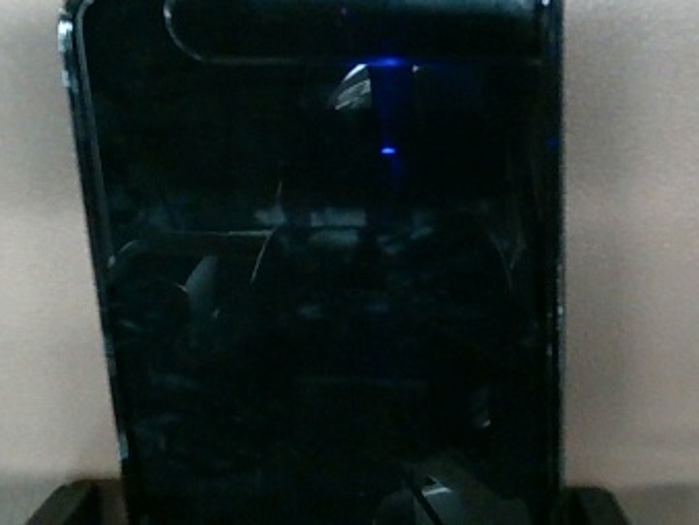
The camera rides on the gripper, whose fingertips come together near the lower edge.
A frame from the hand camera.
Fingers up or down in cam image for the black phone at [329, 319] ... up
